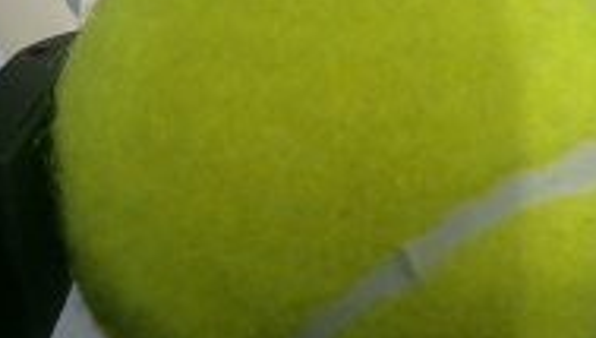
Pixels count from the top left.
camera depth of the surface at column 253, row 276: 6.2cm
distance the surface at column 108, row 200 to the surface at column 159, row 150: 0.8cm
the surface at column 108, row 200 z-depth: 6.6cm
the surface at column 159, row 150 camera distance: 6.3cm
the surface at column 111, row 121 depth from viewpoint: 6.5cm
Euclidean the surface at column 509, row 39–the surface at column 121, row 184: 3.8cm
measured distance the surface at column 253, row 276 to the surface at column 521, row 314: 2.4cm
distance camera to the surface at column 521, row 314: 6.3cm
